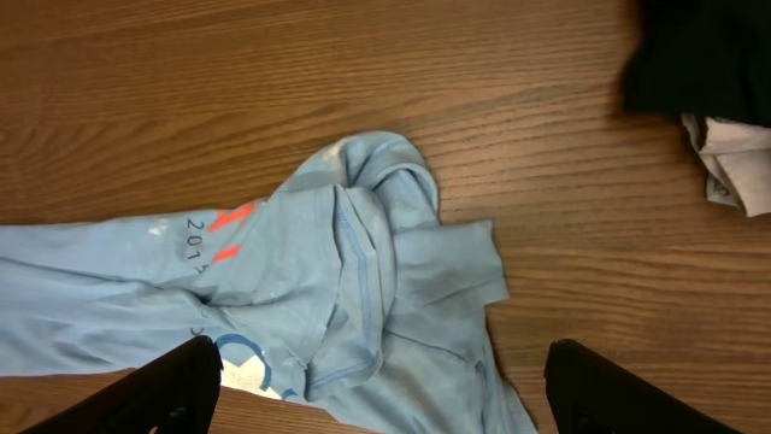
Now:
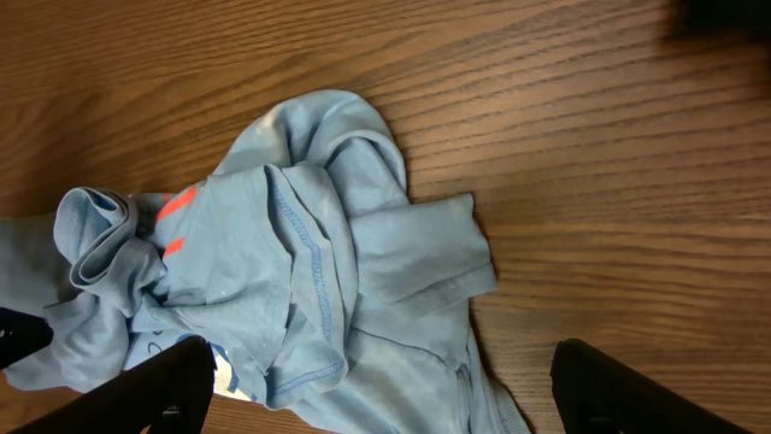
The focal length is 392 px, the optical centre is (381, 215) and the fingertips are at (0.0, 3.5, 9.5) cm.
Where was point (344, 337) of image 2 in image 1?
[381, 334]
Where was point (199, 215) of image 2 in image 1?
[259, 225]
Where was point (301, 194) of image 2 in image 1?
[359, 210]
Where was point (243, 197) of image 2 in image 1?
[311, 209]
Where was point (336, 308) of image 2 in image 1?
[376, 308]
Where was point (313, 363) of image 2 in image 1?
[347, 360]
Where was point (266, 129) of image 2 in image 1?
[333, 157]
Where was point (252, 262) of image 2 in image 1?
[305, 267]
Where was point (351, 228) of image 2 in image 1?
[393, 241]
